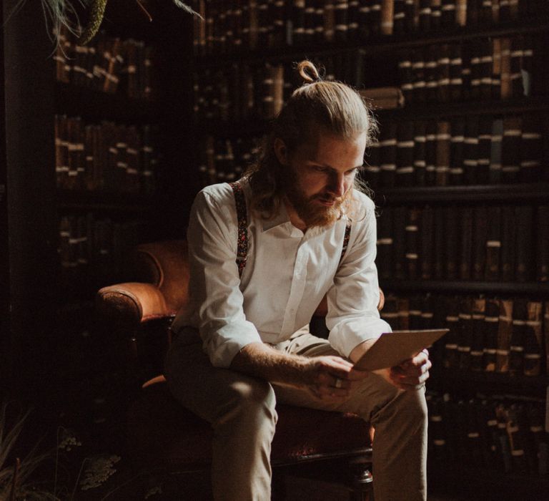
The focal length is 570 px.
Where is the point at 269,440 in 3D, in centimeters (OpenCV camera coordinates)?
(-1, 36, 107)

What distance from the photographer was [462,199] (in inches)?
85.8

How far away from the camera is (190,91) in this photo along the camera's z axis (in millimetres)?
2527

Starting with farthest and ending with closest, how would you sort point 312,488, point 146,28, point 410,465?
point 146,28, point 312,488, point 410,465

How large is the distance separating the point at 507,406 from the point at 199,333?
137 cm

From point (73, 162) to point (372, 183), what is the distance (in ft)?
3.85

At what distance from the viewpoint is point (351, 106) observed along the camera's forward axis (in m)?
1.25

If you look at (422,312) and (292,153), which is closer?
(292,153)

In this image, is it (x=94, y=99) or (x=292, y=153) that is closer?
(x=292, y=153)

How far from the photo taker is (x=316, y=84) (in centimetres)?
131

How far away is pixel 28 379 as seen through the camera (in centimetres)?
198

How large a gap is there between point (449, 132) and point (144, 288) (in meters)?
1.31

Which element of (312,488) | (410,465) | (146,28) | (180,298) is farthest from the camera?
(146,28)

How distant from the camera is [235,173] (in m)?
2.51

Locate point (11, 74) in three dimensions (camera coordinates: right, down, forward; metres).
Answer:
(-0.86, -0.57, 1.87)

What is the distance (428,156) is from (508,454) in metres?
1.14

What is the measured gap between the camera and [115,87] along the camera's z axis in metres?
2.44

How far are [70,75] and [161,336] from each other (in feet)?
4.00

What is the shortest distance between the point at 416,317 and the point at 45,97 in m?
1.57

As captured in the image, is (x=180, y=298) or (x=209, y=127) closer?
(x=180, y=298)

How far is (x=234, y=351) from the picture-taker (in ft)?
3.75

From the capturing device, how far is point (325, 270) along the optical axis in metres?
1.44

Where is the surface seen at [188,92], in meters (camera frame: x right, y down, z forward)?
(-0.38, -0.70, 2.53)
